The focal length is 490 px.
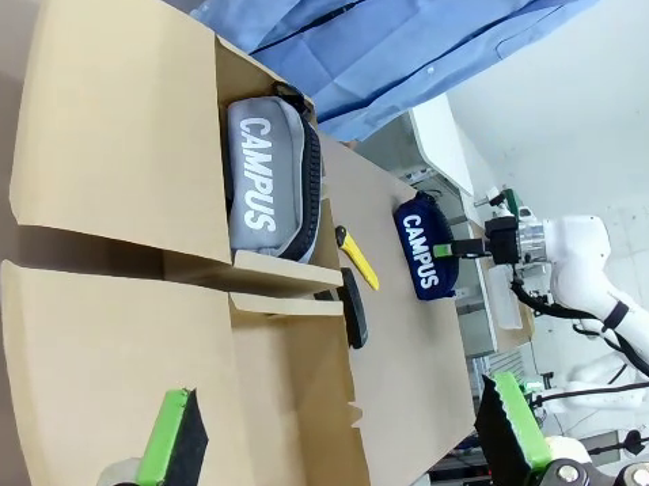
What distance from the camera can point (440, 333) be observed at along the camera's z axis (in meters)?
1.041

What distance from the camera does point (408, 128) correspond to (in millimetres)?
1519

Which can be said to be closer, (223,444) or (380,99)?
(223,444)

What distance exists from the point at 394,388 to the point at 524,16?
24.75 inches

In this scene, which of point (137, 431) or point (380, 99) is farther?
point (380, 99)

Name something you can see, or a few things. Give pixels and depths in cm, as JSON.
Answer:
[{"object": "grey zip pouch", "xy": [266, 185], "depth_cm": 45.6}, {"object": "open cardboard box", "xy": [292, 390], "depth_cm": 55.2}]

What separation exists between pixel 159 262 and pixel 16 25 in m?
0.262

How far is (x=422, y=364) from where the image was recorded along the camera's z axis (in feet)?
2.983

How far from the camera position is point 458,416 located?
1.019m

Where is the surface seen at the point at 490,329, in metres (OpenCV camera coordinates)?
(0.709, 0.361, 1.993)

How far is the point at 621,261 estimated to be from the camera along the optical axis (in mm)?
2877

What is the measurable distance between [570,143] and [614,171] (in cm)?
37.9

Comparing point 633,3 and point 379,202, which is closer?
point 379,202

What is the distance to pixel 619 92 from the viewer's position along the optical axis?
2.732 meters

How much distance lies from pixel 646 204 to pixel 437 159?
2.304 meters

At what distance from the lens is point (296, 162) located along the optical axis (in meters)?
0.509

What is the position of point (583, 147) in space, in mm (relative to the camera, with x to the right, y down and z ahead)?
(1836, -697, 3134)

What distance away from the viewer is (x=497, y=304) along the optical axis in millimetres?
2116
